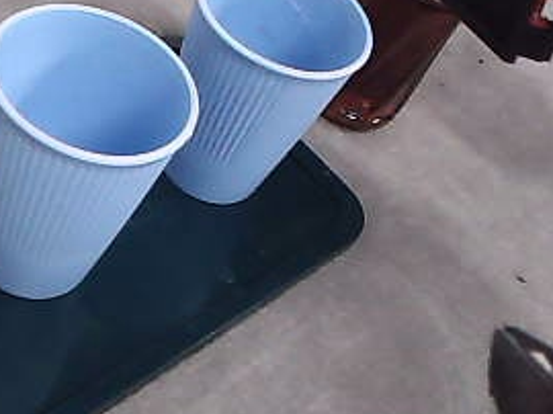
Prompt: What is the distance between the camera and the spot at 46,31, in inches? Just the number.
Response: 14.1

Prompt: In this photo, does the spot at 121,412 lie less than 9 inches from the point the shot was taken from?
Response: nope

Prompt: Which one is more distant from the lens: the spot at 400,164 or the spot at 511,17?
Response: spot at 400,164

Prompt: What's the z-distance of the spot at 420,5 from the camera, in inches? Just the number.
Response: 19.7

